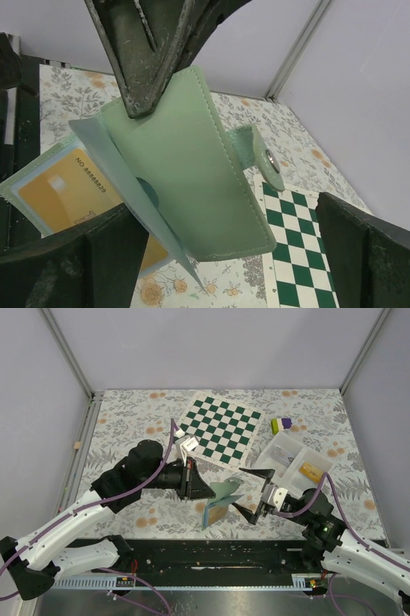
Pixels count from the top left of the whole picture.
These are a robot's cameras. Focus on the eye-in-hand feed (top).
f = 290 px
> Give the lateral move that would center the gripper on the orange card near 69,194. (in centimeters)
Left 9.5 cm.
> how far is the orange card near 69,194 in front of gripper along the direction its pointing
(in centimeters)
Approx. 1.0 cm.
